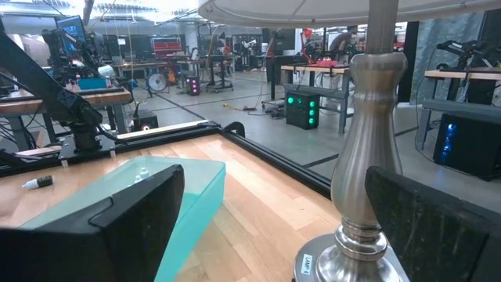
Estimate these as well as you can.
Compute the depth of the metal stem near column 376, row 157 in camera coordinates. 20.0 centimetres
Which way is the metal stem near column 376, row 157 from the fingertips, left or right, and how far? right by 8.9 centimetres
